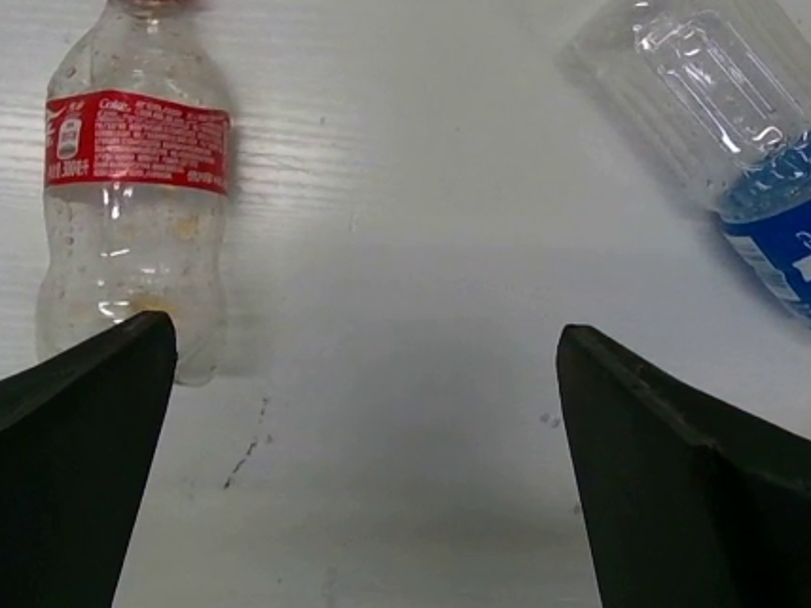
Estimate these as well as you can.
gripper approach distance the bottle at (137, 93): 4.1 in
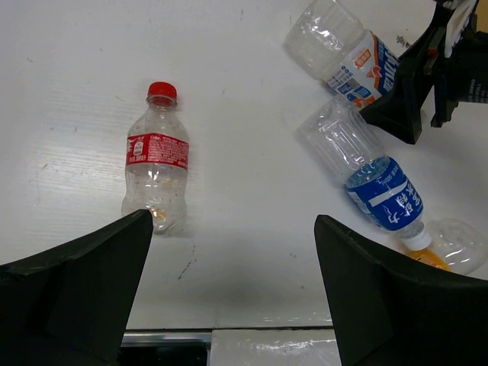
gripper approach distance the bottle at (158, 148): 4.8 in
